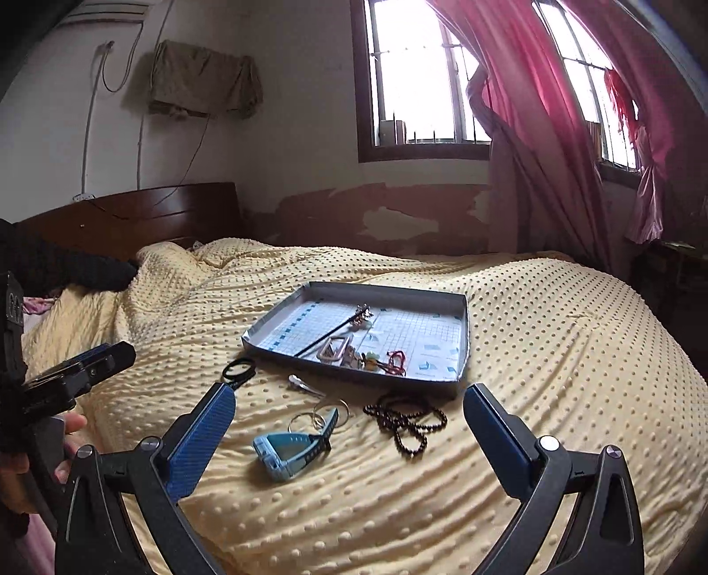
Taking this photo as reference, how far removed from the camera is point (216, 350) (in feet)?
1.41

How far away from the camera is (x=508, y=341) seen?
389 millimetres

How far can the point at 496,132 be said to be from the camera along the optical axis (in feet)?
2.91

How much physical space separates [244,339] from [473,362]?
1.187 feet

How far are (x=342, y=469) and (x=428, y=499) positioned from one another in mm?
88

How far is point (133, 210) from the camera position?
957 millimetres

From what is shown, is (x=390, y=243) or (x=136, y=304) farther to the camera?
(x=390, y=243)

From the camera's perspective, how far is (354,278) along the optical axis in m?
0.76

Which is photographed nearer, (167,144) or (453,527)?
(453,527)

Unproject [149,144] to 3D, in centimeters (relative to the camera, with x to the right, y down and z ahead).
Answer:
(-107.6, -88.0, 96.7)

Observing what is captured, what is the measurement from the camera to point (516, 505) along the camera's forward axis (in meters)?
0.16

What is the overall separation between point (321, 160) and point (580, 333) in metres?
1.39

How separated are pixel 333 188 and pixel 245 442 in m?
1.32

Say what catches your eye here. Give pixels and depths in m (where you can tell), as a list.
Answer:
- long black hairpin (330, 332)
- blue watch (290, 447): 0.265 m
- black band (239, 369)
- small silver clip (301, 385): 0.351 m
- yellow bedspread (553, 336): 0.353 m
- grey tray (456, 375)

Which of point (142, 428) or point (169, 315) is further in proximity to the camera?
point (169, 315)

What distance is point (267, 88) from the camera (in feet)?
4.12

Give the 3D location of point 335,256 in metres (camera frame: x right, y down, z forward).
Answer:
(-0.043, -0.151, 0.791)

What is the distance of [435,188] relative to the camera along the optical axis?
1114 millimetres
